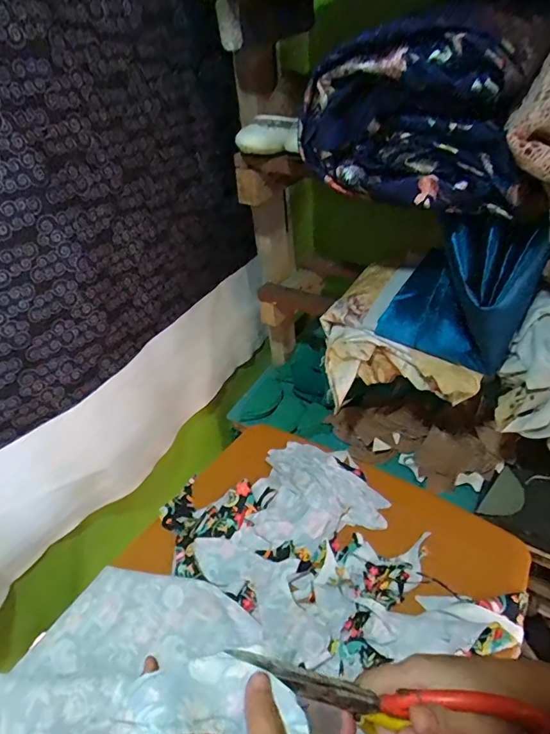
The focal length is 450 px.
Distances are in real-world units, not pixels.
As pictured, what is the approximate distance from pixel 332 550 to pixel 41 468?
1.517ft

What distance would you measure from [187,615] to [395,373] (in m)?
0.445

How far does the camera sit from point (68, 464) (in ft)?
2.445

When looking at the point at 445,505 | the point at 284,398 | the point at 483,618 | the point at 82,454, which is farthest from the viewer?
the point at 284,398

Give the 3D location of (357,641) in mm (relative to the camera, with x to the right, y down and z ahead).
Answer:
(95, 317, 526)

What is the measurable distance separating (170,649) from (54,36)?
2.370 feet

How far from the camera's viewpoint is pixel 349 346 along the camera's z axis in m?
0.706

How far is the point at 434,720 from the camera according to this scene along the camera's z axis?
256mm

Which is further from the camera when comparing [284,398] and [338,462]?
[284,398]

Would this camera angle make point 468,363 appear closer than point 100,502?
Yes

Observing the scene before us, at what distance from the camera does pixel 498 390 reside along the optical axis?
2.575 ft

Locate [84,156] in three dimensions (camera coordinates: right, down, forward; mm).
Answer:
(-245, -269, 582)

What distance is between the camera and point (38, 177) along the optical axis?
530mm

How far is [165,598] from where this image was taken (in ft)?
1.850

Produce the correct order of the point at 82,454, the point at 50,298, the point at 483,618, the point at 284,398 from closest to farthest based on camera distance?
the point at 483,618
the point at 50,298
the point at 82,454
the point at 284,398

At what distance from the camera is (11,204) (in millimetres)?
517

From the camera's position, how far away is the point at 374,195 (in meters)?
0.580

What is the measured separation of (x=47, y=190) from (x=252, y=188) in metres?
0.307

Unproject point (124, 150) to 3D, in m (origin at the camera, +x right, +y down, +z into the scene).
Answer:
(-0.211, -0.303, 0.636)

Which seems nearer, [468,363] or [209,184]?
[468,363]

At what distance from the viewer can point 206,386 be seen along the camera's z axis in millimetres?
977

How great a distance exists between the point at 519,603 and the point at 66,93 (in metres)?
0.818

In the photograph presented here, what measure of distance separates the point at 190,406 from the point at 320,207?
1.874 ft
